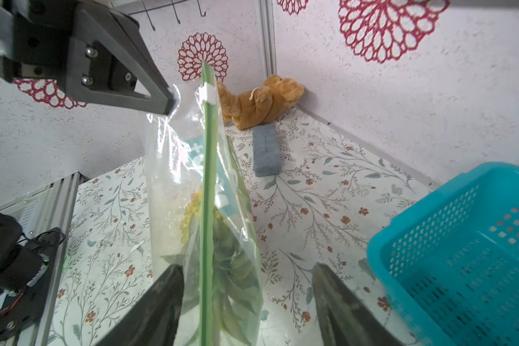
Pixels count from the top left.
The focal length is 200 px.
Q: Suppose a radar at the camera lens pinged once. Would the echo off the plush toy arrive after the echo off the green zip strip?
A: yes
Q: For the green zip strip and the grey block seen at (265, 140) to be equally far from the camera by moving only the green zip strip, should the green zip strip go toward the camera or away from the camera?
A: away from the camera
